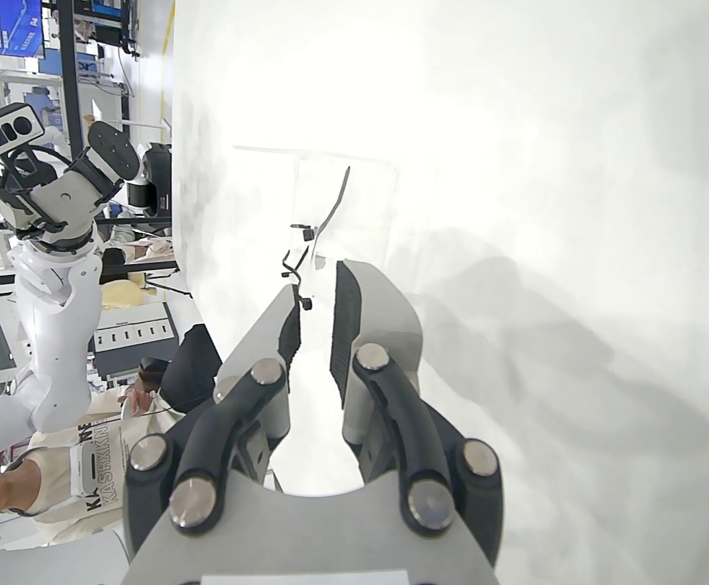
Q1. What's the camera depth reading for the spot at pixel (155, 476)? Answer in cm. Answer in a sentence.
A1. The estimated depth of the spot at pixel (155, 476) from the camera is 6.3 centimeters.

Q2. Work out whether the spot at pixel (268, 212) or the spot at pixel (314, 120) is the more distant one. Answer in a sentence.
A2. Between the spot at pixel (268, 212) and the spot at pixel (314, 120), the one lying at greater depth is the spot at pixel (268, 212).

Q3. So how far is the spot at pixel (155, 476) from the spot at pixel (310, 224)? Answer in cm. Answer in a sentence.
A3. distance from the spot at pixel (155, 476) to the spot at pixel (310, 224) is roughly 16.4 centimeters

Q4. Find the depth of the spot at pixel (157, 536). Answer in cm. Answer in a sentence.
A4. Judging by eye, the spot at pixel (157, 536) is 5.4 centimeters from the camera.

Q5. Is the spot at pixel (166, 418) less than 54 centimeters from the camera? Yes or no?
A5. No

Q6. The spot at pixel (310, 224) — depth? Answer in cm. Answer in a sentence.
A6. The image puts the spot at pixel (310, 224) at a depth of 20.7 centimeters.

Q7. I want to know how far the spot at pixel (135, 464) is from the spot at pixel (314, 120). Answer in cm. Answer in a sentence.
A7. A string stretched from the spot at pixel (135, 464) to the spot at pixel (314, 120) would measure 18.7 centimeters.

